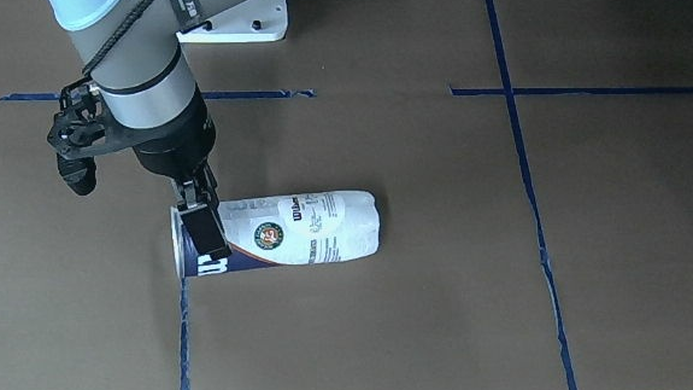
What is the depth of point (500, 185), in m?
0.963
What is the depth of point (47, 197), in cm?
92.9
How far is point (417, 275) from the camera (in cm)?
91.3
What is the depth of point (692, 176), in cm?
97.7
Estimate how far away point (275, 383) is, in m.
0.851
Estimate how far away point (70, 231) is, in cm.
91.4
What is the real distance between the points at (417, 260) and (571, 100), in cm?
30.7
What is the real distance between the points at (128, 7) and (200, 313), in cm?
36.4
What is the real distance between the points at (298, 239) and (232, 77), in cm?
27.4
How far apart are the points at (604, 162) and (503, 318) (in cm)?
25.1
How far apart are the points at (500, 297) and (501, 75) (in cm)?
30.5
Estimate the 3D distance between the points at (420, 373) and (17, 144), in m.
0.520
